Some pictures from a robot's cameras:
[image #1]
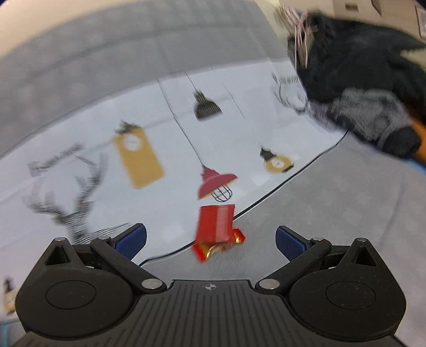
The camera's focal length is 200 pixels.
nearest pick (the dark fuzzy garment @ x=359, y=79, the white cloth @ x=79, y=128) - The white cloth.
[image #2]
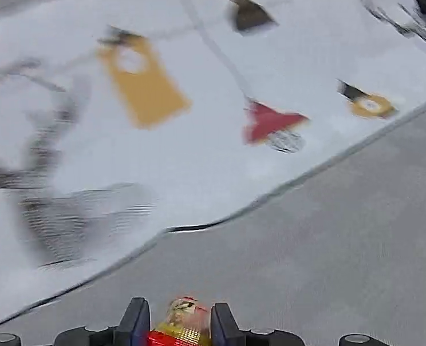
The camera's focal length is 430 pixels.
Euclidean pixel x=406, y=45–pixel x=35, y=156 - 0.51 meters.
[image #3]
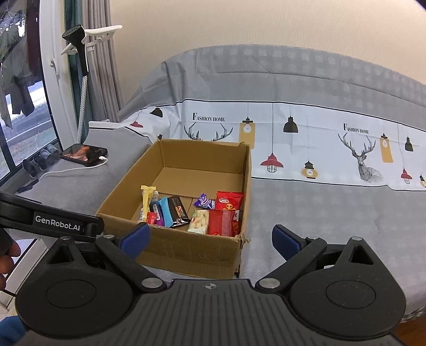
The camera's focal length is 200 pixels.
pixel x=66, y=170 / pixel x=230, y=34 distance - 0.87 meters.
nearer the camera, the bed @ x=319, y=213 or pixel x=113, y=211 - Pixel x=113, y=211.
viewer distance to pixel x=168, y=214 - 0.44 meters.
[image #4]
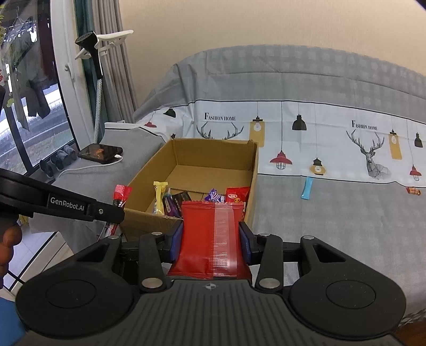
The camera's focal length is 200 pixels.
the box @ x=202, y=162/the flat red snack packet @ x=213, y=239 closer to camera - The flat red snack packet.
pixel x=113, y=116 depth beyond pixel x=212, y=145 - 0.33 meters.
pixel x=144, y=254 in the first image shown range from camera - 0.23 meters.
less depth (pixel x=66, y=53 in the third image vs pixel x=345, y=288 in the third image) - Pixel x=345, y=288 in the third image.
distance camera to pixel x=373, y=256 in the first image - 0.06 meters.
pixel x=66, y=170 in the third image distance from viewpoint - 0.37 meters.
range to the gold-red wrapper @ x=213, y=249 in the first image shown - 0.21 meters.
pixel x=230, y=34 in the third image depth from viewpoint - 0.75 meters.
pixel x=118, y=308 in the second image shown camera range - 0.28 meters.
